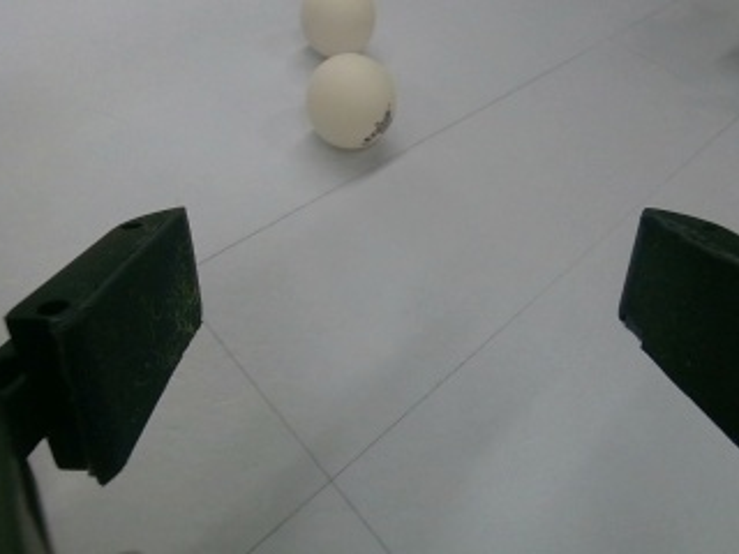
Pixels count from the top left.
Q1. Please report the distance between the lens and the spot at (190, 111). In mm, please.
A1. 240 mm

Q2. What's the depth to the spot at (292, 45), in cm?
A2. 28.1 cm

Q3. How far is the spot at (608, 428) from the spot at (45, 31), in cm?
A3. 33.3 cm

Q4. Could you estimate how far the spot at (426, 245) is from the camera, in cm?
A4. 20.2 cm

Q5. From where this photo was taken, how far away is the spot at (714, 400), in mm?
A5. 76 mm

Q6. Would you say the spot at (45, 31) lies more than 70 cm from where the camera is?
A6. no

